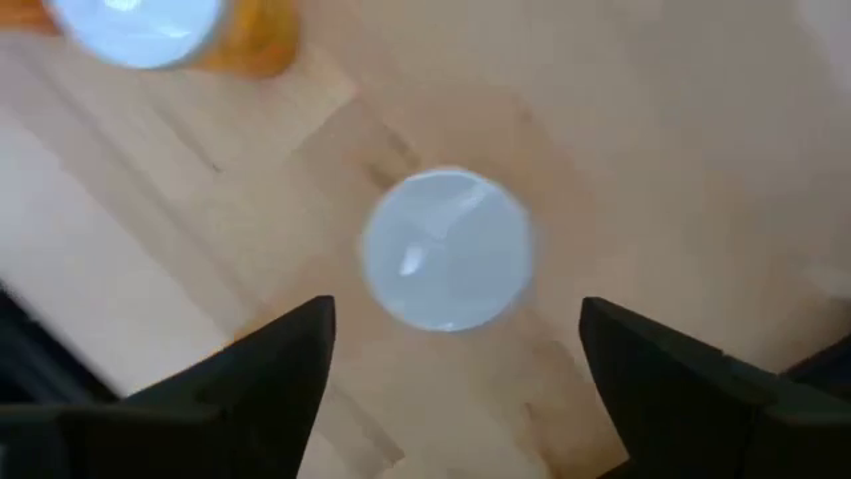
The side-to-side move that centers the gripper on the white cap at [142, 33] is 0.078 meters to the left.
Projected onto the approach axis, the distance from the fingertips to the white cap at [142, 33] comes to 0.016 meters.
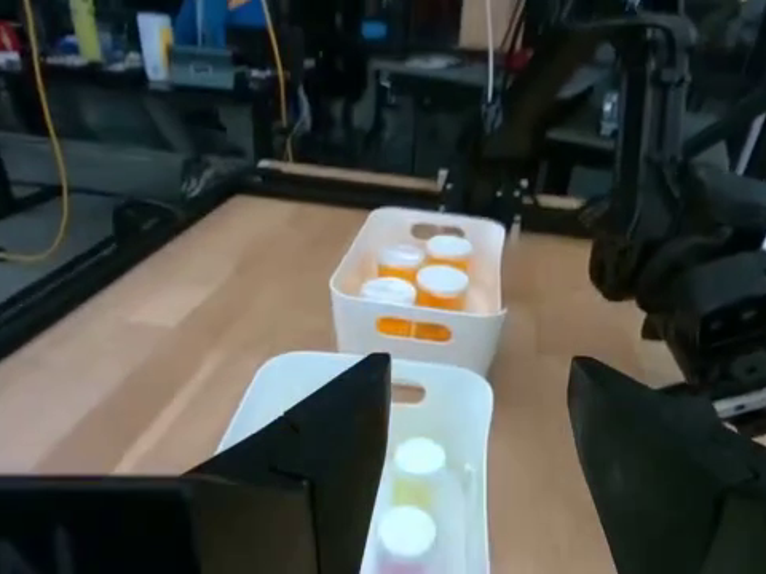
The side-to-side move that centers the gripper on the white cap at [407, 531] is 0.025 meters to the left.
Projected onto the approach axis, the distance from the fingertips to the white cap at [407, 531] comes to 0.108 meters.
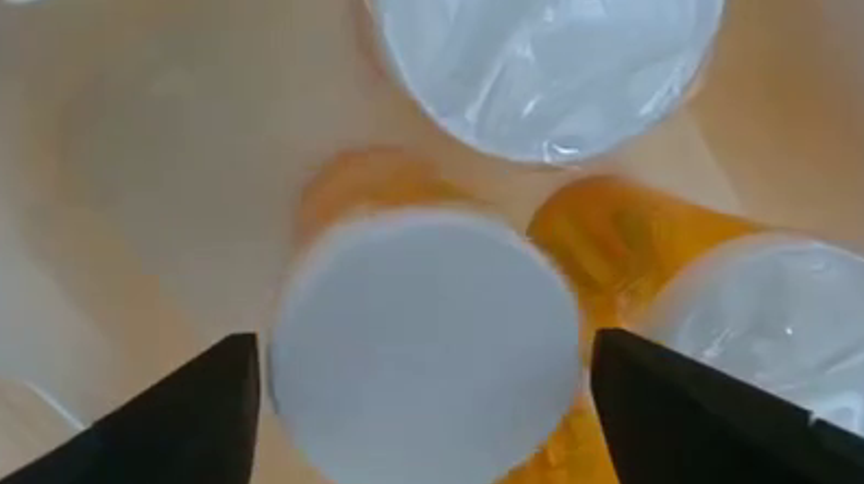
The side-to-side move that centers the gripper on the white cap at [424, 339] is 0.003 meters to the left.
